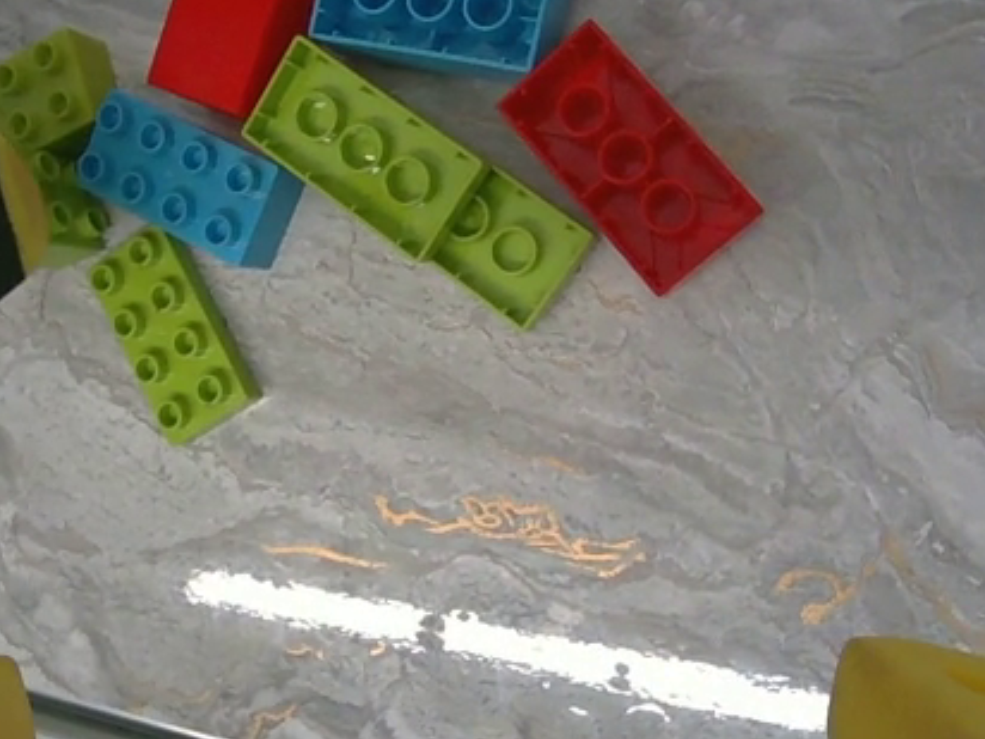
Is the red lego at (668, 204) small enough across to fit a 0.02 m opening? True or false? Answer: false
Please identify which of the blue brick at (216, 194) and the red lego at (668, 204) is nearest the camera. Answer: the red lego
Range to the clamped green brick at (194, 379)? Answer: 0.284 m
Not the length, the width: how wide is the blue brick at (216, 194)? Answer: 0.030 m
